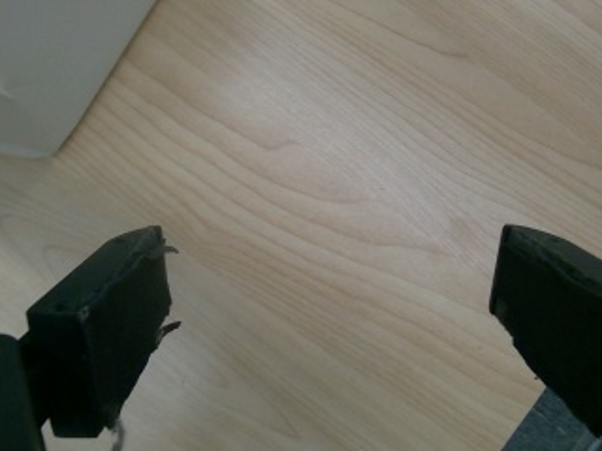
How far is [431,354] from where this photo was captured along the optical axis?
226 millimetres

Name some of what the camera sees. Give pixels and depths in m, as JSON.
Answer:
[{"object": "bin", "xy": [12, 66], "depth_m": 0.154}]

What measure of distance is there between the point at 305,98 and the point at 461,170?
0.309 feet

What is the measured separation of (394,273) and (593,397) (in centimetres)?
15.7

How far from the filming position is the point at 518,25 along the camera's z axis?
226mm

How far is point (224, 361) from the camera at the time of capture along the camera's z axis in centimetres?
22.2

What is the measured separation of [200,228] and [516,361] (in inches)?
7.50

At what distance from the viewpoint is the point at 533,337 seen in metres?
0.083

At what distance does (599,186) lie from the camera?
0.228m

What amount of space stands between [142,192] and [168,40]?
0.275 feet

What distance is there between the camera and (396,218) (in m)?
0.225

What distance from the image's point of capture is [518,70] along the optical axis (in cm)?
22.6

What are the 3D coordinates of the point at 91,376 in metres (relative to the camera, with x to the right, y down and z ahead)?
(-0.034, 0.025, 0.066)

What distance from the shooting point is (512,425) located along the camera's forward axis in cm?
22.8

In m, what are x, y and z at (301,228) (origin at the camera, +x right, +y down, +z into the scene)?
(0.000, 0.002, 0.223)

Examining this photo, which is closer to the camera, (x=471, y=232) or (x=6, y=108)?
(x=6, y=108)
